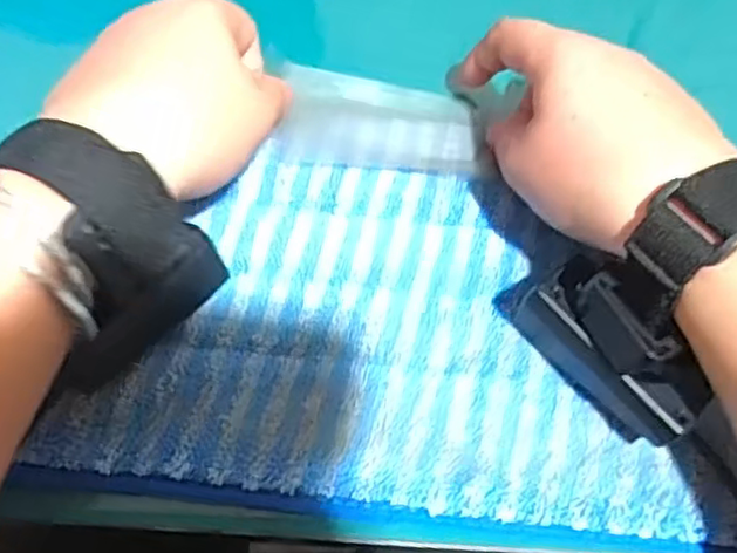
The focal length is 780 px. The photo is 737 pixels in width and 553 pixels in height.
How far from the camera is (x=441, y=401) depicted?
290 millimetres

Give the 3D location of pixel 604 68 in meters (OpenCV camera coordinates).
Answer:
(0.081, -0.072, 0.274)

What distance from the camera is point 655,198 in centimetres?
24.7

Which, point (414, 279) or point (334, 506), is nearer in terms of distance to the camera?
point (334, 506)

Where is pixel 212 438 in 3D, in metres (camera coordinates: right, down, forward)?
(-0.056, 0.058, 0.274)

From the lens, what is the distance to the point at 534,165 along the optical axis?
0.913 feet

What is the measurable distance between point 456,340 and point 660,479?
0.088 metres

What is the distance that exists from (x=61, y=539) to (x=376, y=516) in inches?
10.15

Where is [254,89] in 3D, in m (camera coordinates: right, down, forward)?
(-0.041, -0.067, 0.278)

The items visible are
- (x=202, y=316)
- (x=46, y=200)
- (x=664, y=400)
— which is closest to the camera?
(x=46, y=200)

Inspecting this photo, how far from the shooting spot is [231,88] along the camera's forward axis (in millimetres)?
262

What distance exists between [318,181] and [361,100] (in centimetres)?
4.8

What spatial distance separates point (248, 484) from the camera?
0.273 metres

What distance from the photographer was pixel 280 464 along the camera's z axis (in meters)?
0.274

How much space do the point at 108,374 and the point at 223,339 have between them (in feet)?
0.149

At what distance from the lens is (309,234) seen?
1.025ft

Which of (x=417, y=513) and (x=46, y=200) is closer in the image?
(x=46, y=200)

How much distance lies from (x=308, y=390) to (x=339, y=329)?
2.7 cm

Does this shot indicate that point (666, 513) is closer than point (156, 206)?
No

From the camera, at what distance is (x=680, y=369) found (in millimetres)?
272

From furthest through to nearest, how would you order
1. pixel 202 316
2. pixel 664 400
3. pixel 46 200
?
1. pixel 202 316
2. pixel 664 400
3. pixel 46 200

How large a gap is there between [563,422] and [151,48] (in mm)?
198

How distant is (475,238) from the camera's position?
0.320 metres
